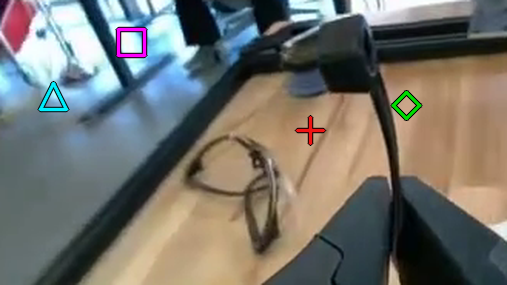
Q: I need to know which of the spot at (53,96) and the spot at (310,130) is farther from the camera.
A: the spot at (53,96)
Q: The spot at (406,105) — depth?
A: 45.0 centimeters
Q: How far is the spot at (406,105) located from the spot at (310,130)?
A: 9.3 centimeters
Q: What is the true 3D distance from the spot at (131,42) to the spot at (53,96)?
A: 52.5 centimeters
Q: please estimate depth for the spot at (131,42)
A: 308.2 centimeters
